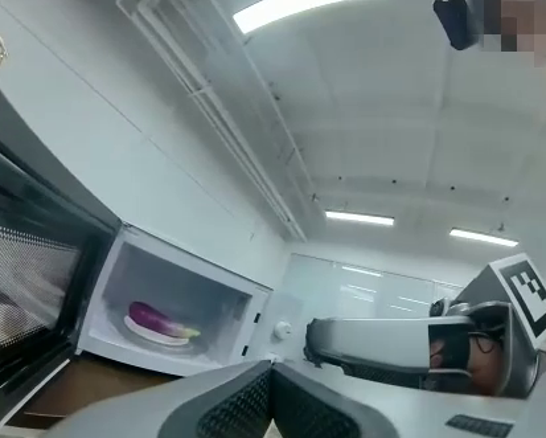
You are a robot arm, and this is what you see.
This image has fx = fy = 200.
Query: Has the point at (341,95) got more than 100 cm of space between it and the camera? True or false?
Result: True
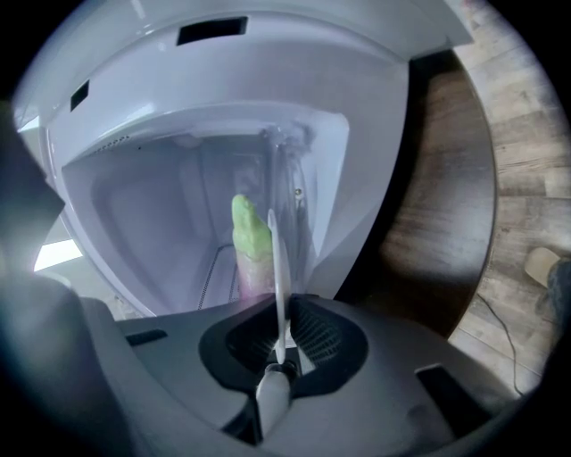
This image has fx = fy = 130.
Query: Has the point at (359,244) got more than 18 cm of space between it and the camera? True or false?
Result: False
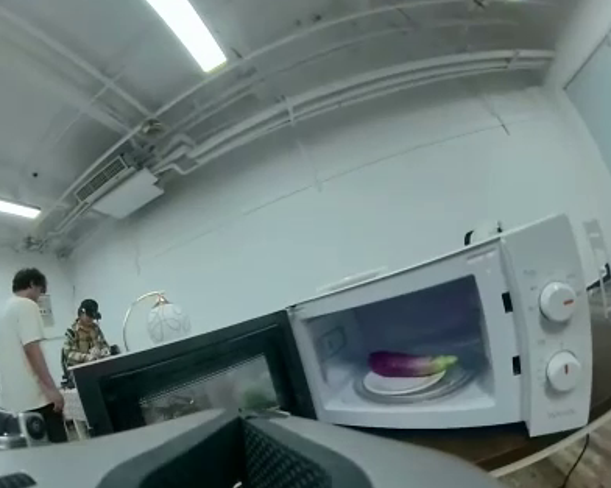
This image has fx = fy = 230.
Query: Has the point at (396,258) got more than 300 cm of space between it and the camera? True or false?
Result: False
